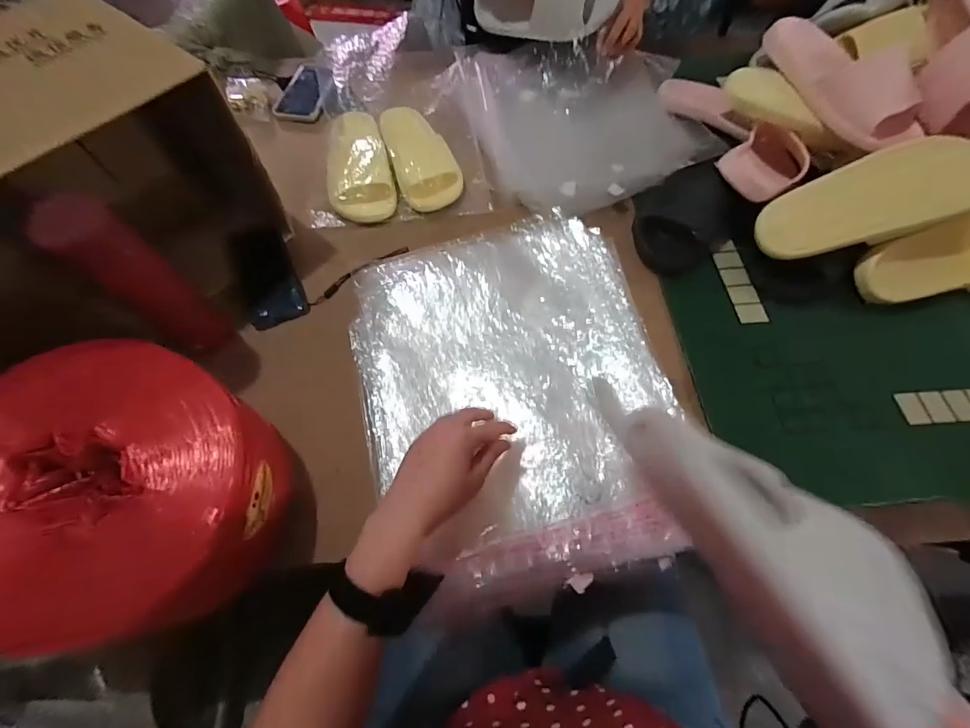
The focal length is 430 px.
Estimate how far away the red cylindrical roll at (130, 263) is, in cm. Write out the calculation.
Edges: (37, 200), (234, 337)
True size parallel to the image plane ≈ 27.2 cm
Apparent size = √((234 - 37)² + (337 - 200)²) = 240 px
Depth = focal length × true size / apparent size = 430 × 27.2 / 240 = 48.7 cm
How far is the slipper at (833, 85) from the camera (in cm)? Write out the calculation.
Edges: (762, 49), (920, 99)
True size parallel to the image plane ≈ 23.1 cm
Apparent size = √((920 - 762)² + (99 - 49)²) = 166 px
Depth = focal length × true size / apparent size = 430 × 23.1 / 166 = 59.8 cm
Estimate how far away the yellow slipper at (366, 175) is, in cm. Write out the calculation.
Edges: (342, 113), (372, 224)
True size parallel to the image plane ≈ 18.5 cm
Apparent size = √((372 - 342)² + (224 - 113)²) = 115 px
Depth = focal length × true size / apparent size = 430 × 18.5 / 115 = 69.2 cm
